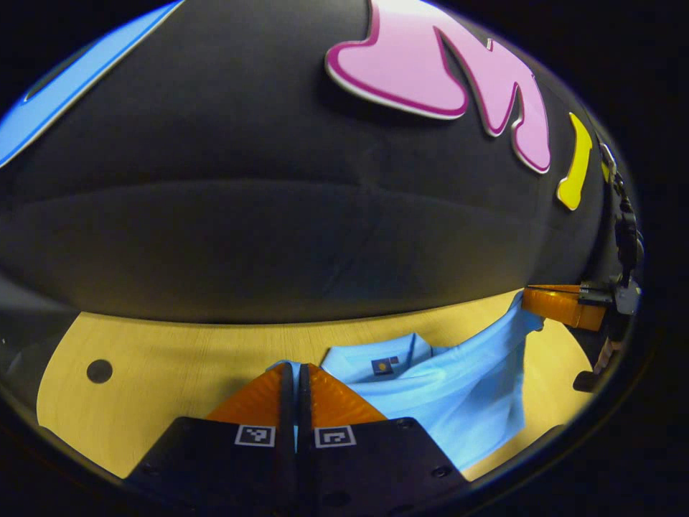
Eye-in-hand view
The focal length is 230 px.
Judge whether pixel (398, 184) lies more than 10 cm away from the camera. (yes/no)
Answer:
Yes
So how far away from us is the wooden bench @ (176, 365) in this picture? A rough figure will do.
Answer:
22 cm
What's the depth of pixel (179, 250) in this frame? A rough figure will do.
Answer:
15 cm
